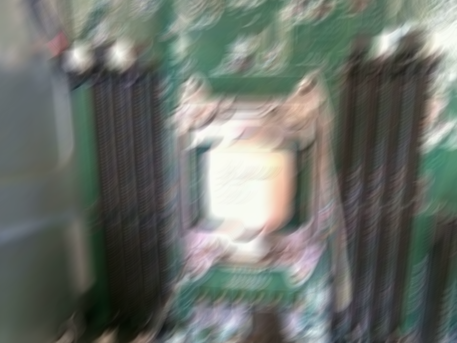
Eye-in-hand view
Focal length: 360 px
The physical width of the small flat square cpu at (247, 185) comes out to four centimetres.
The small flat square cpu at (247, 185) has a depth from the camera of seventeen centimetres.
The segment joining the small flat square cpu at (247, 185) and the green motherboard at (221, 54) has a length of six centimetres.
